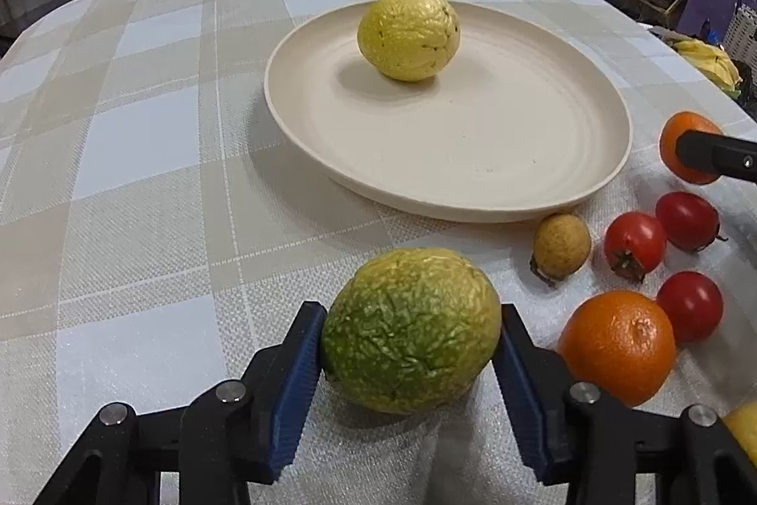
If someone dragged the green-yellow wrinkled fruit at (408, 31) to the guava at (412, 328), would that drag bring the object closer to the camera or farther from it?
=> Closer
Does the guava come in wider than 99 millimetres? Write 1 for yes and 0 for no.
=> 0
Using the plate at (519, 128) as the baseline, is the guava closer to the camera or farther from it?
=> Closer
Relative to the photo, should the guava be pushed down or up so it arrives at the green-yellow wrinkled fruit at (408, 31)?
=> Up
